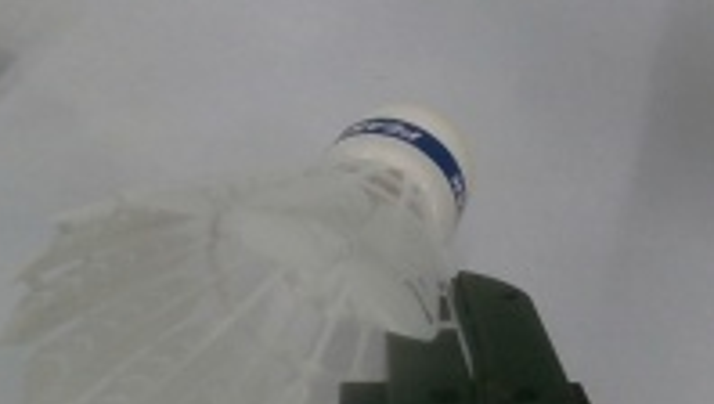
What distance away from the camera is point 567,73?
0.795 feet

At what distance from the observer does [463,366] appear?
3.45 inches

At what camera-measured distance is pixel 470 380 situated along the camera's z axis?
0.277 feet

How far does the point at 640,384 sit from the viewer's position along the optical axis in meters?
0.182

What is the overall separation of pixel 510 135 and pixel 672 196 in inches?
2.00

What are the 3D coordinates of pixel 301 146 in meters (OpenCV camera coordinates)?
(-0.014, -0.013, 0.199)

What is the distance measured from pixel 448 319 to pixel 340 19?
0.492ft

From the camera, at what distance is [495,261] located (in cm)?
19.3

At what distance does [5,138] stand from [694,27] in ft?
0.730

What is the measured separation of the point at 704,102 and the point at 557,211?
3.18 inches

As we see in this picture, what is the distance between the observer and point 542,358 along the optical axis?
86 mm

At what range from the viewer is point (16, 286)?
0.158 meters

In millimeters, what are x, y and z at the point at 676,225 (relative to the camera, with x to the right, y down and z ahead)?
(89, 7, 217)

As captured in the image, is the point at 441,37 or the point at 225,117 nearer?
the point at 225,117

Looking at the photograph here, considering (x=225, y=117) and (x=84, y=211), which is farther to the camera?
(x=225, y=117)

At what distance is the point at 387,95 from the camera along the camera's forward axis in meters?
0.217

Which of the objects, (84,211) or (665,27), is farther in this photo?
(665,27)
